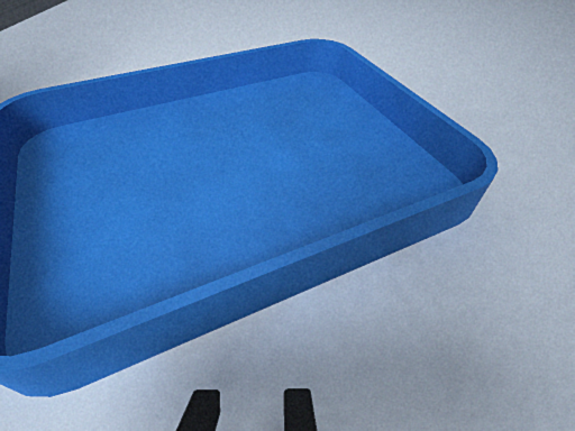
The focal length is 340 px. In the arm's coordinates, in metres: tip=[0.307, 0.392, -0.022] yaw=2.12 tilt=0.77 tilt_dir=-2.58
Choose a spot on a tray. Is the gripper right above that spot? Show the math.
Tray: pixel (208, 200)
Spot straight below the gripper: (254, 408)
Offset right in the image ≈ -0.033 m
Offset up in the image ≈ 0.111 m
Image right, in the arm's axes = (cos(yaw), sin(yaw)) = (cos(2.12), sin(2.12)) = (-0.522, 0.853)
Image up, in the arm's axes = (-sin(yaw), cos(yaw)) = (-0.853, -0.522)
Move = offset right × image right + offset up × image up = -0.033 × (-0.522, 0.853) + 0.111 × (-0.853, -0.522) = (-0.077, -0.086) m
Target = tip + move = (0.307, 0.392) + (-0.077, -0.086) = (0.230, 0.306) m
Length of the move = √((-0.077)² + (-0.086)²) = 0.115 m
Lined up (within 0.02 m)? 0.115 ≥ 0.02, so no
